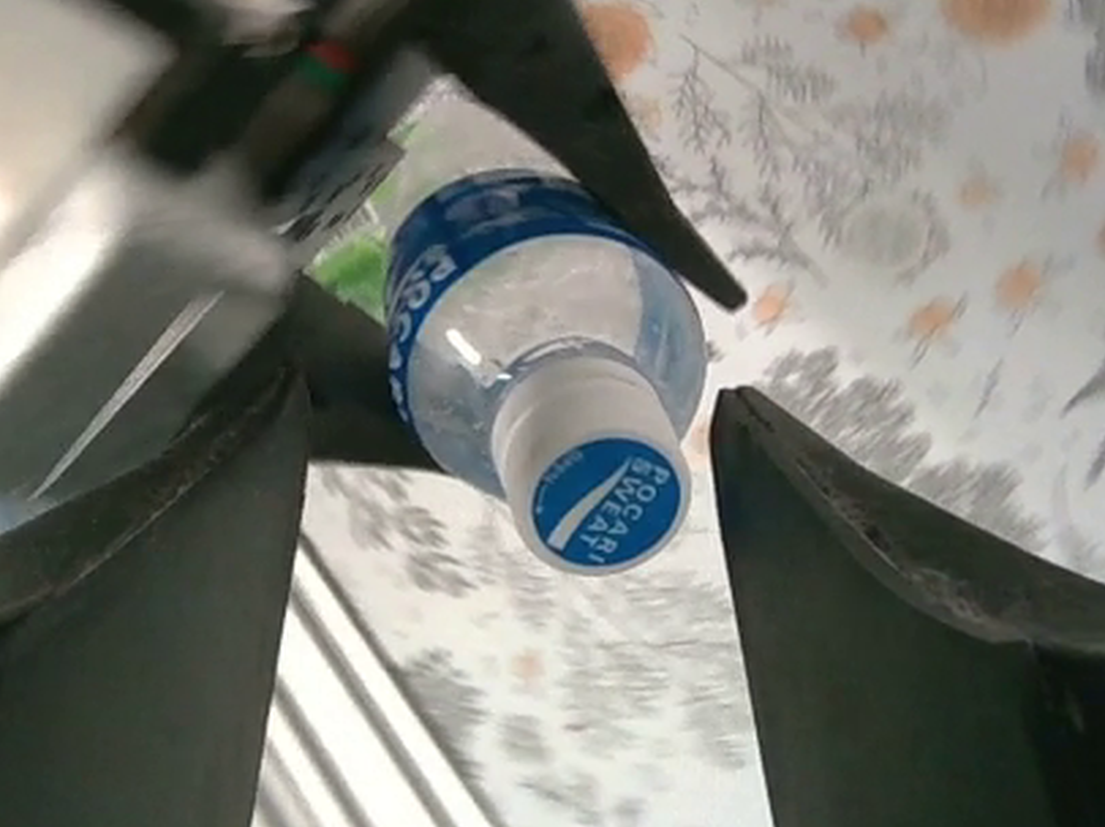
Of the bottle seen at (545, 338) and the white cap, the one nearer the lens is the white cap.
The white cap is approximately 1.1 inches in width.
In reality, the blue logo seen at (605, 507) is 0.9 inches wide.
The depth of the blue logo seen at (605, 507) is 6.7 inches.
